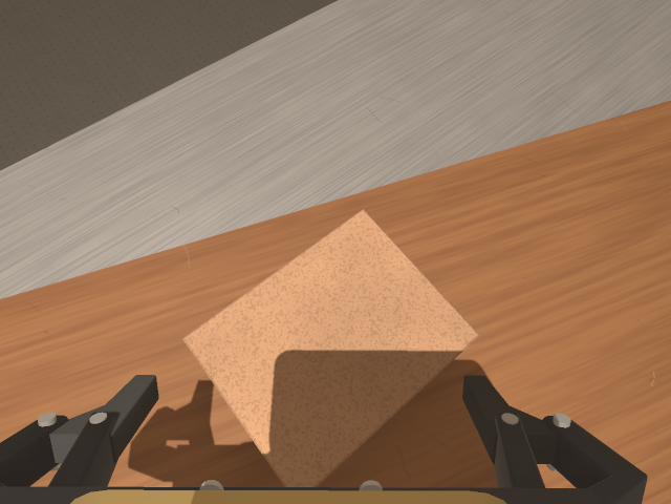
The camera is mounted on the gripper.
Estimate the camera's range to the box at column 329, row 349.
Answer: 6.7 inches.
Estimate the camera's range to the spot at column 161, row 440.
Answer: 8.4 inches.
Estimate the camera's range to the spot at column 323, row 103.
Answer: 11.8 inches.
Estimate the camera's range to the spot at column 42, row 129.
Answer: 42.6 inches.
